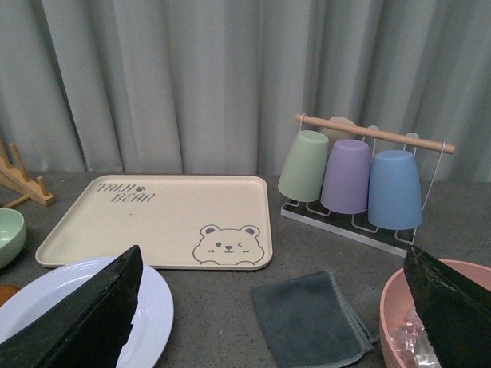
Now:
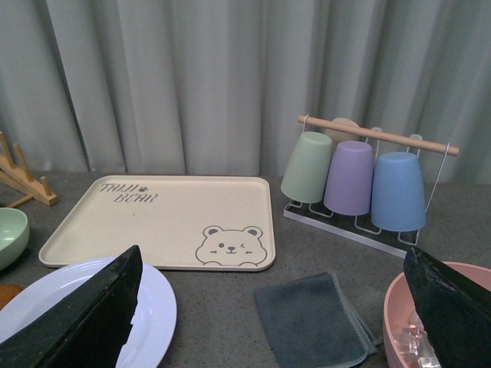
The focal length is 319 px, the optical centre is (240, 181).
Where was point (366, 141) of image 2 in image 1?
[362, 140]
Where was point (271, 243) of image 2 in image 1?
[269, 242]
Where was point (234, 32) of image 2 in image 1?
[230, 31]
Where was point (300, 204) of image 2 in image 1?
[297, 203]
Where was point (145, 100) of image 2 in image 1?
[142, 99]
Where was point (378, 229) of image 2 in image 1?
[375, 227]
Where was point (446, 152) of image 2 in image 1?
[442, 150]
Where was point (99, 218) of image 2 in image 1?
[96, 218]
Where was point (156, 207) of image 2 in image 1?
[153, 206]
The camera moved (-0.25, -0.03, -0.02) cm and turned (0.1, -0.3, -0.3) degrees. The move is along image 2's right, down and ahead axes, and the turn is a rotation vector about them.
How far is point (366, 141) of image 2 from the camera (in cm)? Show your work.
Match in image 1: (362, 140)
Lens distortion: small
Corrected for the turn = (362, 140) rotated by (-0.1, 0.3, 0.3) degrees = (364, 141)
Parallax in x = 364 - 366 = -2 px, too small to triangulate
Depth by eye ~ 53.0 cm
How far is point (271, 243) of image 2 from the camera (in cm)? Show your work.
Match in image 1: (269, 242)
Lens distortion: small
Corrected for the turn = (269, 242) rotated by (-0.1, 0.3, 0.3) degrees = (270, 243)
Parallax in x = 270 - 271 = -1 px, too small to triangulate
Depth by eye ~ 54.4 cm
